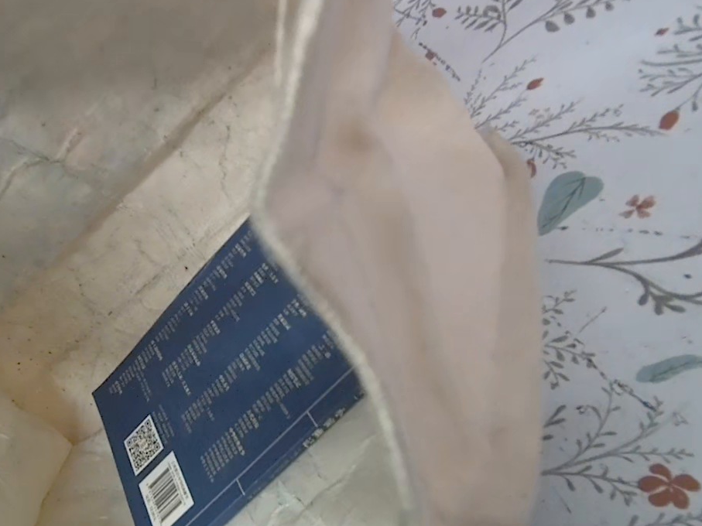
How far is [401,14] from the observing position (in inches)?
15.06

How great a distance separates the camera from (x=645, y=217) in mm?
252

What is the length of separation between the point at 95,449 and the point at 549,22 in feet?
1.107

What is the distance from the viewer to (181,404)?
0.263 metres

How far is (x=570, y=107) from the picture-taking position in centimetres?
29.2

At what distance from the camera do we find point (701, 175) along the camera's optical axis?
9.89 inches

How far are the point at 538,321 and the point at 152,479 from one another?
19.6 cm

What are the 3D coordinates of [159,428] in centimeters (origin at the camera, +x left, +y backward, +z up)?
(10.4, -26.5, -8.5)

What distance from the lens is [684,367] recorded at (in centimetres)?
22.2

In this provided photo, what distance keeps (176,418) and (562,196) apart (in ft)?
0.682

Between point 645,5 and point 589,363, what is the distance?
0.163 meters

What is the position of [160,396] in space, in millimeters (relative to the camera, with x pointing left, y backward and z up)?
(105, -271, -69)

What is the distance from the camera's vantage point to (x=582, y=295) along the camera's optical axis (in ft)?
0.814

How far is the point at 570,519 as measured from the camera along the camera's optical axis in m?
0.211

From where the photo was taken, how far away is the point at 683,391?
21.8 centimetres

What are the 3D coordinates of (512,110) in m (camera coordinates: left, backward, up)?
(-0.075, -0.306, 0.070)
